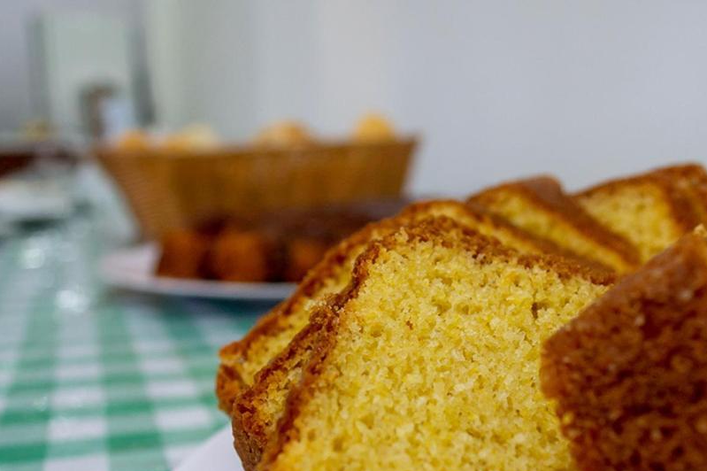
Let me know the depth of the white ceramic plate at (147, 281). Answer: 864 mm
Let me know the depth of the wicker bread basket. Answer: 1028 mm
Let me know the depth of the surface at (517, 44). Answer: 1029 mm
